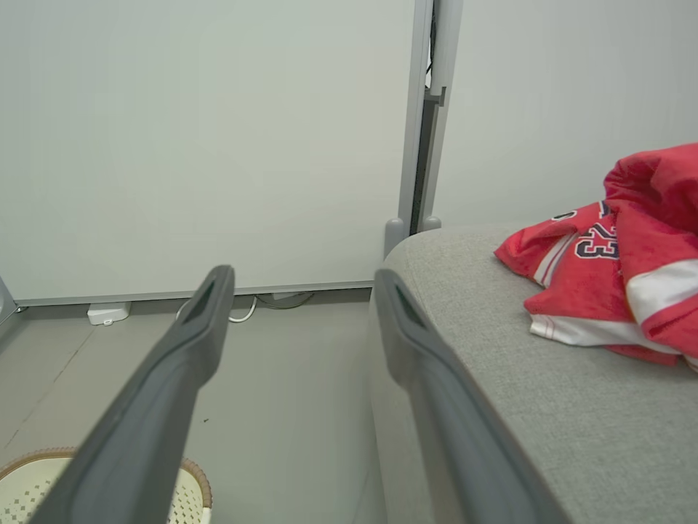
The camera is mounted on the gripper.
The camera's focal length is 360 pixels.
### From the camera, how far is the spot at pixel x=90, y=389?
64.8 centimetres

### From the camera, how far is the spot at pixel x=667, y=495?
20.1 centimetres

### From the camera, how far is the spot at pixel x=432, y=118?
67.6 centimetres

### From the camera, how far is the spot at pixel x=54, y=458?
38.5 centimetres

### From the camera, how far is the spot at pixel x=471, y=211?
79.0 centimetres

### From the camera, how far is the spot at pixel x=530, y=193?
78.1 centimetres

